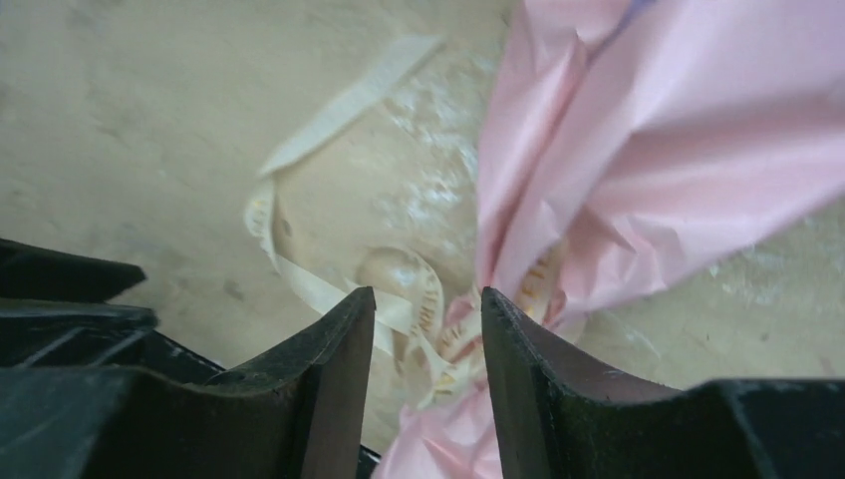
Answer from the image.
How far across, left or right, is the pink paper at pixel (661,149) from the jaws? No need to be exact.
Right: 11 centimetres.
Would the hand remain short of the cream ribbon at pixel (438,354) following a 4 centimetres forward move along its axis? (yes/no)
Yes.
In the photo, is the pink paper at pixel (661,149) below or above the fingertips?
Above.
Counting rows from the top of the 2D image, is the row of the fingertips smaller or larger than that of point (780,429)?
Smaller.
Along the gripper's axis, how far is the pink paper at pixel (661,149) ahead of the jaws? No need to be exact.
9 centimetres.
